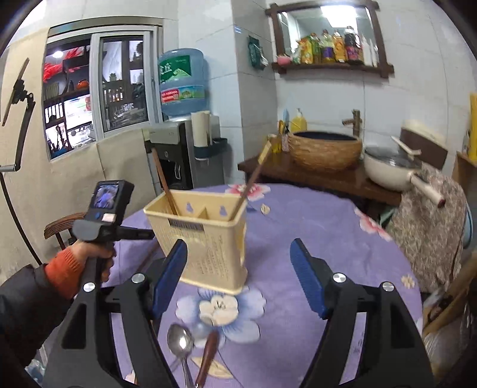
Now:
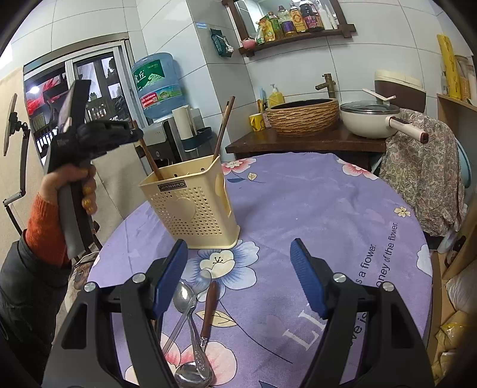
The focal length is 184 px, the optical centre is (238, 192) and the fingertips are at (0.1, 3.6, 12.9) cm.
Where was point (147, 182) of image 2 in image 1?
[155, 209]
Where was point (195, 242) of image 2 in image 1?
[196, 279]
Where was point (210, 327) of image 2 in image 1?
[205, 375]
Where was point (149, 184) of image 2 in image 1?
[158, 214]
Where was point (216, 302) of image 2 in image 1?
[215, 352]
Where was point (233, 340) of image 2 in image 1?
out of view
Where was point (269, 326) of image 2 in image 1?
[267, 384]
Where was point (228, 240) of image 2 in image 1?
[234, 285]
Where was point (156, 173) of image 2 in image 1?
[167, 198]
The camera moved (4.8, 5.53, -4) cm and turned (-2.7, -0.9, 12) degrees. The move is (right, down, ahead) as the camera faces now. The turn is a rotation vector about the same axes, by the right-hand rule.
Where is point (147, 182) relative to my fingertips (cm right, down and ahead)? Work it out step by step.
Same point in image 1: (155, 209)
Lens distortion: too large to triangulate
Estimated depth ≈ 31.1 cm
Right of the camera ≈ -16.8 cm
Down from the camera ≈ -1.9 cm
Offset = (right, down, depth) − fingertips = (-16.8, -1.9, 31.1) − (0.1, 3.6, 12.9) = (-16.9, -5.5, 18.2) cm
Between the fingers? no
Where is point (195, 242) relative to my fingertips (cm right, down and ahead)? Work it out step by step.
Same point in image 1: (196, 279)
Lens distortion: too large to triangulate
Estimated depth ≈ 34.2 cm
Right of the camera ≈ -8.3 cm
Down from the camera ≈ 9.8 cm
Offset = (right, down, depth) − fingertips = (-8.3, 9.8, 34.2) − (0.1, 3.6, 12.9) = (-8.4, 6.2, 21.3) cm
Between the fingers? no
